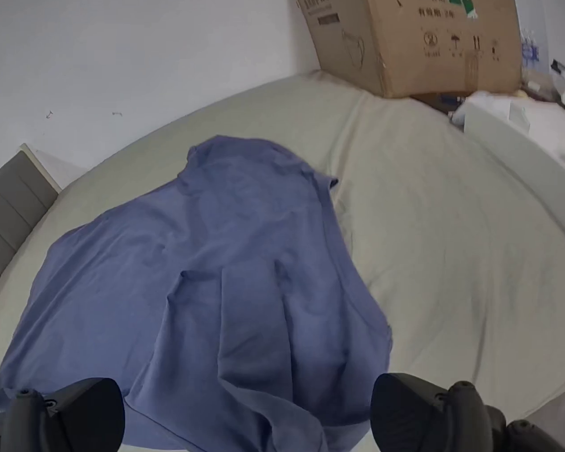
depth of the spot at column 392, row 202 relative to the spot at column 420, row 301, how much more
Answer:
9.0 cm
What's the depth of the spot at column 240, row 107 in this frame?
Answer:
77.8 cm
which of the spot at column 358, row 435 and the spot at column 107, row 308 does the camera see from farther away
Answer:
the spot at column 107, row 308
Please tell me the depth of the spot at column 49, row 194 as seen from the camera.
Answer:
97.6 cm
